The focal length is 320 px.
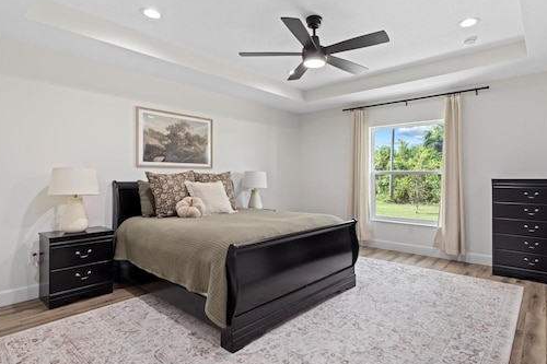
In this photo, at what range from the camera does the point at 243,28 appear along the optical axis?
10.6ft

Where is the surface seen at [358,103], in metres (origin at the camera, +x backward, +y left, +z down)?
(-5.34, -1.45, -1.33)

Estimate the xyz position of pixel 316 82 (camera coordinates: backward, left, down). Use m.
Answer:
(-4.96, -0.68, -1.55)

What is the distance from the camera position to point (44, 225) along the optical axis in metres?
3.45

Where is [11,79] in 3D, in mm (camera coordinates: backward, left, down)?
(-3243, 2458, -969)

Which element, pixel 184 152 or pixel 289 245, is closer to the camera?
pixel 289 245

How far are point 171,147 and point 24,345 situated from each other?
2.62 meters

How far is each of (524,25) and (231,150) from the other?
3869 mm

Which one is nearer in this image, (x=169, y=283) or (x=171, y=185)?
(x=169, y=283)

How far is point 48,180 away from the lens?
11.3 ft

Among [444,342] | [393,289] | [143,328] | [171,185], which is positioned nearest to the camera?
[444,342]

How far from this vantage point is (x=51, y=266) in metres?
3.07

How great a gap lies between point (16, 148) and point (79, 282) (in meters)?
1.42

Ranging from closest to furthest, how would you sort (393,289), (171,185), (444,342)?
(444,342)
(393,289)
(171,185)

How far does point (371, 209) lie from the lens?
5411 millimetres

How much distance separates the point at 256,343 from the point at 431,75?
3.69 meters

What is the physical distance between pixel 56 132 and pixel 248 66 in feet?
7.62

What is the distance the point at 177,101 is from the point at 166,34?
1.15 meters

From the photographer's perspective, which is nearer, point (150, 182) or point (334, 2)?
point (334, 2)

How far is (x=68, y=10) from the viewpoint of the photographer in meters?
2.99

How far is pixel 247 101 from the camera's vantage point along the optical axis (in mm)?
5346

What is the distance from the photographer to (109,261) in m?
3.40

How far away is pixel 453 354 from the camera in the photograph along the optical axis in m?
2.05
